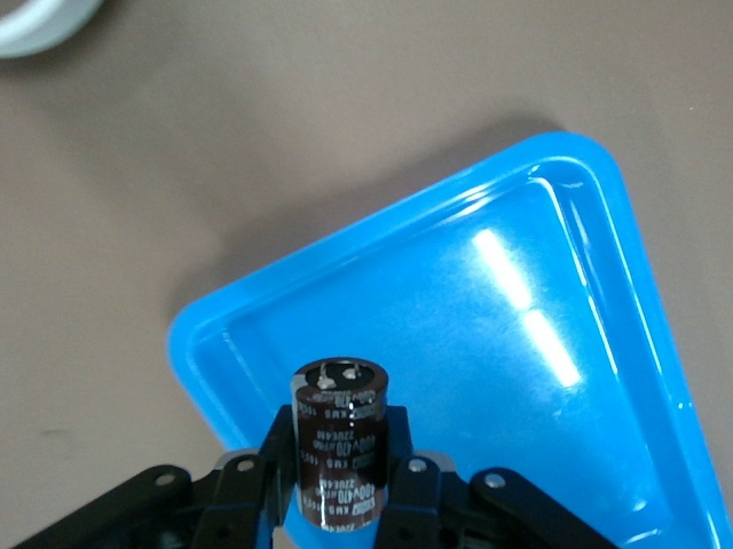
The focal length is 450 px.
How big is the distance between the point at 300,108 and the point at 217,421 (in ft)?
0.61

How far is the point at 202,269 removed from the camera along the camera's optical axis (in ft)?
0.87

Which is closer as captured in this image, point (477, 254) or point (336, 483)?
point (336, 483)

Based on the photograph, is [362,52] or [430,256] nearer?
[362,52]

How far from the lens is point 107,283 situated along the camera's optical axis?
0.27 m

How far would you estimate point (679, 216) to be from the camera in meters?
0.25

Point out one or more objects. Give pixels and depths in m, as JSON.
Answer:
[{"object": "electrolytic capacitor", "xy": [339, 439], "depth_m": 0.128}]

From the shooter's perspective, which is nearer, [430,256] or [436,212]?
[436,212]

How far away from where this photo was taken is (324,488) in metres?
0.13

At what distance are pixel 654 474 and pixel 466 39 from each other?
305 millimetres

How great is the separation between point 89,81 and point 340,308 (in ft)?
0.60

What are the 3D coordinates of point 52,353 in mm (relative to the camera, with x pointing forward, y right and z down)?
(283, -204, 48)

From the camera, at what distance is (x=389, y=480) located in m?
0.13

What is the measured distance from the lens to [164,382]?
0.29 meters

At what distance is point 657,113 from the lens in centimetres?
23.7

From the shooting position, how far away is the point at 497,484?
107 mm

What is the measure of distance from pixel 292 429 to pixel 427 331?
0.14m

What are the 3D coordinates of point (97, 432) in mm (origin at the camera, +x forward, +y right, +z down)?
(300, -186, 105)
